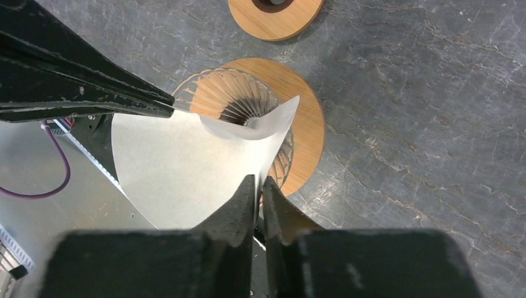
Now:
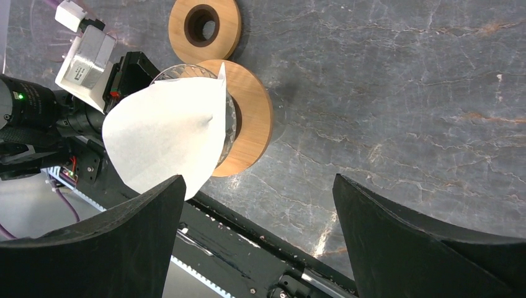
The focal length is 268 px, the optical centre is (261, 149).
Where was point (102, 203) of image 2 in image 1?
[98, 157]
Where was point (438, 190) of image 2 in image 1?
[491, 253]
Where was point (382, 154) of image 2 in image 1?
[443, 199]
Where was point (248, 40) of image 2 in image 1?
[325, 19]
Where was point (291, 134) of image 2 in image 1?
[344, 146]
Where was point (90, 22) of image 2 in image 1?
moved
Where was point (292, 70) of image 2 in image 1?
[369, 73]
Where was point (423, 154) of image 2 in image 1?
[491, 212]
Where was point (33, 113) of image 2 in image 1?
moved
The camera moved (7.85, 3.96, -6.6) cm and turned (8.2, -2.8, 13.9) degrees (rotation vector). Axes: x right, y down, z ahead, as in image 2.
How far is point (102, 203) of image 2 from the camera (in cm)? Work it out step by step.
In image 1: (98, 157)
Lens distortion: small
With the camera's turn undone = (98, 157) rotated by (-8.2, 2.8, -13.9) degrees = (123, 232)
Parallax in y = 232 - 203 = 29 px
Pixels from centre = 232 - 149 = 83 px
Depth = (focal length × move down - pixels from centre × move ahead) / parallax = (268 × 3.96 - 83 × (-6.6)) / 29 = (1061.28 - (-547.8)) / 29 = 1609.08 / 29 = 55.5 cm
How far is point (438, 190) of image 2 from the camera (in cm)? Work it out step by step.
In image 1: (491, 253)
Lens distortion: small
With the camera's turn undone = (491, 253) rotated by (-8.2, 2.8, -13.9) degrees = (554, 238)
Parallax in x = 554 - 438 = 116 px
Pixels from centre = 554 - 261 = 293 px
Depth = (focal length × move right - pixels from centre × move ahead) / parallax = (268 × 7.85 - 293 × (-6.6)) / 116 = (2103.8 - (-1933.8)) / 116 = 4037.6 / 116 = 34.8 cm
